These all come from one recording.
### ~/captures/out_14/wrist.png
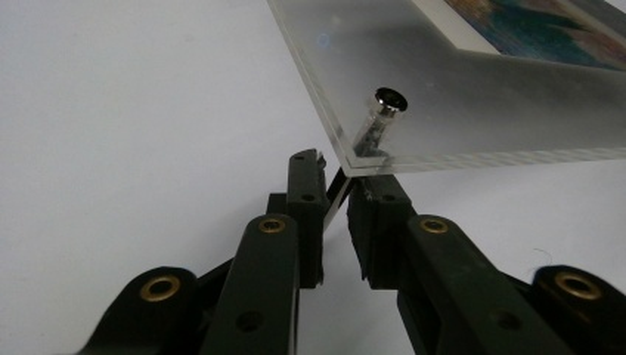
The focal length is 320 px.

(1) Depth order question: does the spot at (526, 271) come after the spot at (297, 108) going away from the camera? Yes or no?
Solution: No
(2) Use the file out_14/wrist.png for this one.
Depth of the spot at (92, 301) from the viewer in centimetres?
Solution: 10.2 cm or so.
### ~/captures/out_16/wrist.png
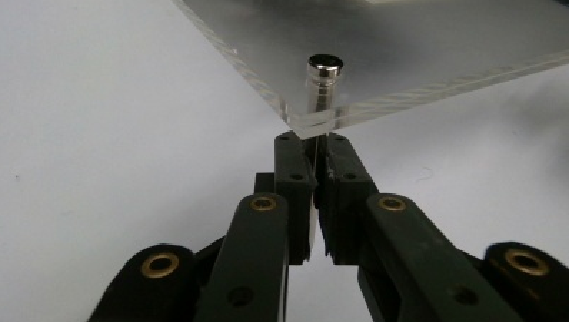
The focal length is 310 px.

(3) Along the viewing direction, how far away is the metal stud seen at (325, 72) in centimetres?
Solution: I'd say 8.6 cm.
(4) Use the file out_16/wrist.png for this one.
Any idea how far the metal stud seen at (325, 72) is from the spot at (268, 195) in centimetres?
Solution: About 3.8 cm, straight-line.
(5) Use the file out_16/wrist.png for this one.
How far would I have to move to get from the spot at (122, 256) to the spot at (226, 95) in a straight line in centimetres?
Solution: It comes to 11.1 cm.
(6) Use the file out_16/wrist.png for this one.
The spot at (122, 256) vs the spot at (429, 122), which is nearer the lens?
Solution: The spot at (122, 256) is closest.
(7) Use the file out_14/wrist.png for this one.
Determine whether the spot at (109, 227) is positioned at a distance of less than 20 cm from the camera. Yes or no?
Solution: Yes
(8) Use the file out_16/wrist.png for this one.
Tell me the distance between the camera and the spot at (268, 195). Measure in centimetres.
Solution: Close to 7.6 cm.
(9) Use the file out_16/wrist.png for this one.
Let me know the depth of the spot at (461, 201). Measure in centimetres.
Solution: 18.4 cm.
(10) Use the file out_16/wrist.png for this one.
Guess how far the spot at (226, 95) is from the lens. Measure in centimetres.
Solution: Estimated at 19.9 cm.
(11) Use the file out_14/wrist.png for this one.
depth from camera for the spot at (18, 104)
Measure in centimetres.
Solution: It's about 14.9 cm away.
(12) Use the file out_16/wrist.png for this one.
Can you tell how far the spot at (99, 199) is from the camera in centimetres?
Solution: Roughly 14.6 cm from the viewpoint.
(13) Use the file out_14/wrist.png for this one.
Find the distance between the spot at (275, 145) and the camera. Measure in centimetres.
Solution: Maybe 15.2 cm.
